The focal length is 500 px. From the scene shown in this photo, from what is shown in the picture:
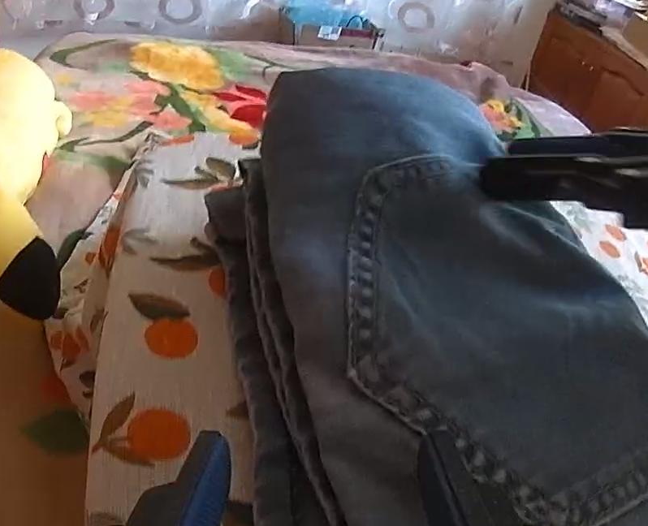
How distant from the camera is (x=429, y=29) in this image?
6.172 feet

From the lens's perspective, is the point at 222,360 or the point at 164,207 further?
the point at 164,207

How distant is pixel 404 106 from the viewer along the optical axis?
0.20 meters

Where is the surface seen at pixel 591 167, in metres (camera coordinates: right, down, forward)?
(0.087, -0.034, 0.147)

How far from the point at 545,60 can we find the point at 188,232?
2250mm

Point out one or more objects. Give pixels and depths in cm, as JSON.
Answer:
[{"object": "jeans", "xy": [467, 298], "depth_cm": 15.3}, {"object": "orange-print bedspread", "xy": [174, 347], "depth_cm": 17.9}]

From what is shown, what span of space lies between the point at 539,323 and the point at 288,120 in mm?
122

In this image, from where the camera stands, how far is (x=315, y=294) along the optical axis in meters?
0.16

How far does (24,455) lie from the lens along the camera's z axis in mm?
320

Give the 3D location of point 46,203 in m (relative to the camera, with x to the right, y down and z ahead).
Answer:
(-0.311, -0.075, 0.503)

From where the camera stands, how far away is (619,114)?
1.62m

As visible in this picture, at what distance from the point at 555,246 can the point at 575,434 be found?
0.221 feet

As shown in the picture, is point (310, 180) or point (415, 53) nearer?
point (310, 180)

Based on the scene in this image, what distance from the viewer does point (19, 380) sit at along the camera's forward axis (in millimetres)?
361

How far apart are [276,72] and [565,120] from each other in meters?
0.85

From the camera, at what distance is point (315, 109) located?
197mm

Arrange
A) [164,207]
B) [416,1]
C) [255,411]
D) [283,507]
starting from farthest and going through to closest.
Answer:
[416,1], [164,207], [255,411], [283,507]

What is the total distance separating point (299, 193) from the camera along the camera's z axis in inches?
6.98
